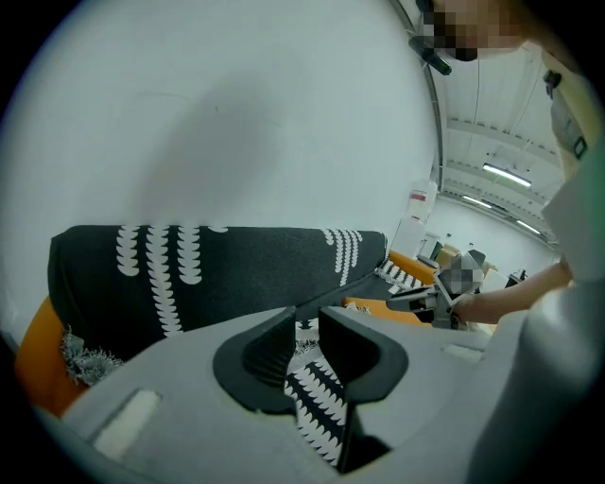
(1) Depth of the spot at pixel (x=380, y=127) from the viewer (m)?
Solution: Roughly 0.611 m
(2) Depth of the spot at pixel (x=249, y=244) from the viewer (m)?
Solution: Roughly 0.349 m
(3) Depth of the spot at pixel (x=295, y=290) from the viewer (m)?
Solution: Roughly 0.464 m
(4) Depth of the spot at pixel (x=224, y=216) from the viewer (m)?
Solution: Roughly 0.332 m
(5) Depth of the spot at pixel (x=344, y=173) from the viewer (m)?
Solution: Roughly 0.561 m
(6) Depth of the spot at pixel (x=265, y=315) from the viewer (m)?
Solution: Roughly 0.091 m
